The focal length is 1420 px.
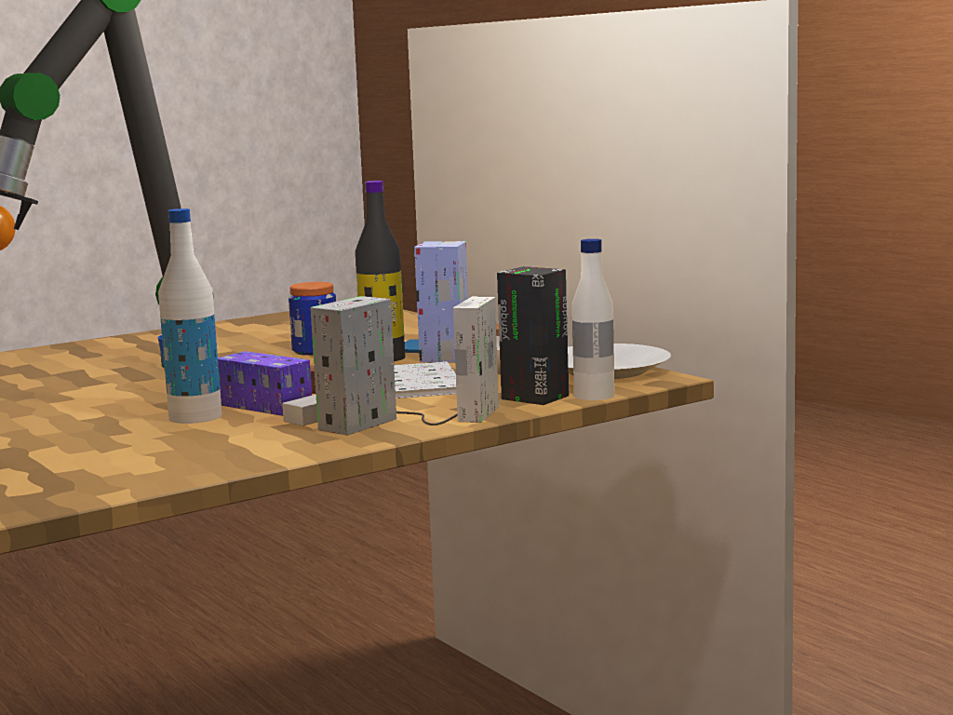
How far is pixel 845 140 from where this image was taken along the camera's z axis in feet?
16.667

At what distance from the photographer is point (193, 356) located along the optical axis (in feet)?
6.580

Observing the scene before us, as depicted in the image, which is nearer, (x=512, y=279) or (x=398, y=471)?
(x=512, y=279)

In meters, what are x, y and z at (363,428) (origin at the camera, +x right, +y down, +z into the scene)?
(-0.155, 0.098, 1.947)

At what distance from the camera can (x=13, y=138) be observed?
2.183m

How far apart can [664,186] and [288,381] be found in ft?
2.528

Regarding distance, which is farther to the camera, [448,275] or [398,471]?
[398,471]

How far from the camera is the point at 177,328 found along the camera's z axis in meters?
1.996

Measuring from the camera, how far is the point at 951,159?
4.828 meters

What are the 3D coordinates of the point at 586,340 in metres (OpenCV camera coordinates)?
(0.160, -0.025, 2.053)

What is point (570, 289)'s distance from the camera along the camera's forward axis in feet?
8.776

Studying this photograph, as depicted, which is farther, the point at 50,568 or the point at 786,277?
the point at 50,568

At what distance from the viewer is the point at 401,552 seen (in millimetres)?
3878

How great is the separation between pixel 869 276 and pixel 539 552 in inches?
104.59

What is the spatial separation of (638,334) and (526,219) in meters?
0.377

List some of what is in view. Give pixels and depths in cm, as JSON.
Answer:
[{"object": "bottle", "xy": [188, 330], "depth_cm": 199.7}]

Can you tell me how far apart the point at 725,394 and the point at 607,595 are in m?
0.555

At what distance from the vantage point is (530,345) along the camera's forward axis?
6.709 feet
